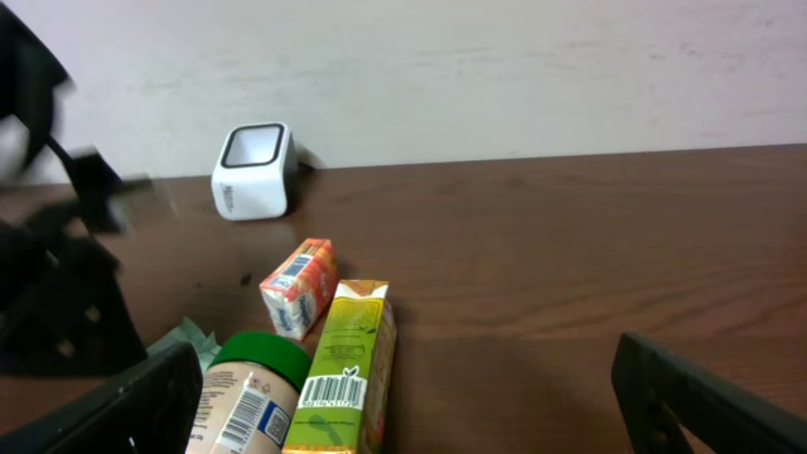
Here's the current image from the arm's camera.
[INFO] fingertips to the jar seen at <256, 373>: 15.9 cm.
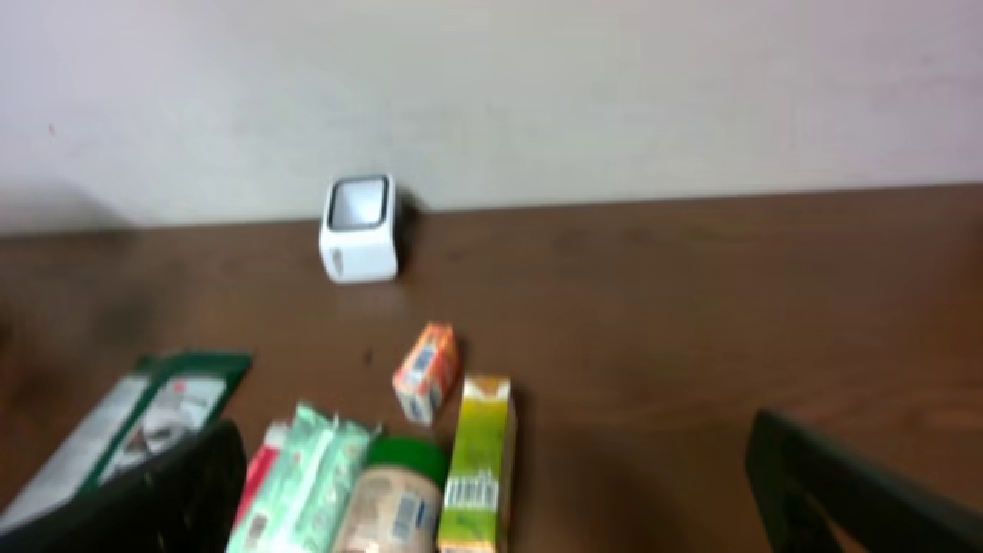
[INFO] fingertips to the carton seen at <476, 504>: 25.5 cm.
